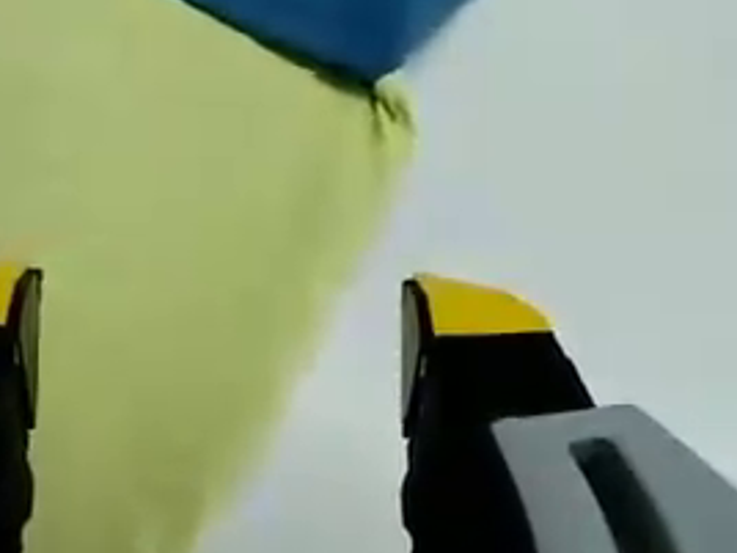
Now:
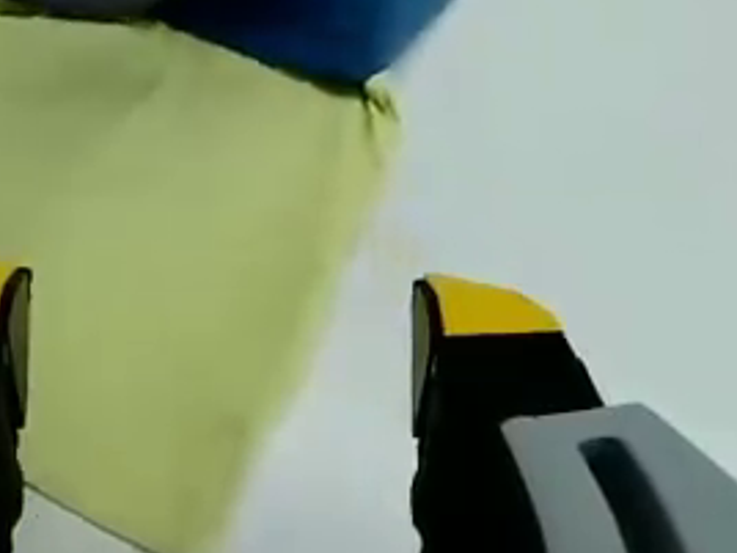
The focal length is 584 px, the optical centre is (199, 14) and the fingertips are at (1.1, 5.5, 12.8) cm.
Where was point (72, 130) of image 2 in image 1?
[58, 102]
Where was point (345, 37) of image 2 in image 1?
[357, 22]
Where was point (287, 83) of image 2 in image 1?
[292, 70]
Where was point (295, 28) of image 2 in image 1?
[304, 7]
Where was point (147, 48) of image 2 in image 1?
[143, 14]
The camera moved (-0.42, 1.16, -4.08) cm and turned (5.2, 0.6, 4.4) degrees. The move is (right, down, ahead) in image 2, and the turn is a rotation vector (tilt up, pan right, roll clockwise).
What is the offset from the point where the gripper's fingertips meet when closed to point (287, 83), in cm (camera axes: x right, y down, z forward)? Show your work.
Match in image 1: (292, 70)
Lens distortion: small
Corrected for the turn = (292, 70) rotated by (-5.2, -0.6, -4.4) degrees = (293, 117)
Disparity in y = 117 − 83 = 34 px
Pixels from centre = 117 − 14 = 103 px
Depth = (focal length × move down − pixels from centre × move ahead) ÷ disparity = (584 × 1.16 − 103 × (-4.08)) ÷ 34 = (677.44 − (-420.24)) ÷ 34 = 1097.68 ÷ 34 = 32.3 cm
Right of the camera = (x − centre x) × depth ÷ focal length = (287 − 199) × 32.3 ÷ 584 = 4.9 cm
Down from the camera = (y − centre y) × depth ÷ focal length = (83 − 14) × 32.3 ÷ 584 = 3.8 cm
Offset = (right, down, depth) − fingertips = (4.9, 3.8, 32.3) − (1.1, 5.5, 12.8) = (3.8, -1.7, 19.5) cm
Is that point where the fingertips would close? no
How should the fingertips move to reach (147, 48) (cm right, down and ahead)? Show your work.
Match in image 1: (143, 14)
Lens distortion: small
Corrected for the turn = (143, 14) rotated by (-5.2, -0.6, -4.4) degrees = (139, 72)
Disparity in y = 72 − 48 = 24 px
Pixels from centre = 72 − 14 = 58 px
Depth = (focal length × move down − pixels from centre × move ahead) ÷ disparity = (584 × 1.16 − 58 × (-4.08)) ÷ 24 = (677.44 − (-236.64)) ÷ 24 = 914.08 ÷ 24 = 38.1 cm
Right of the camera = (x − centre x) × depth ÷ focal length = (147 − 199) × 38.1 ÷ 584 = -3.4 cm
Down from the camera = (y − centre y) × depth ÷ focal length = (48 − 14) × 38.1 ÷ 584 = 2.2 cm
Offset = (right, down, depth) − fingertips = (-3.4, 2.2, 38.1) − (1.1, 5.5, 12.8) = (-4.5, -3.3, 25.3) cm
Is that point where the fingertips would close? no
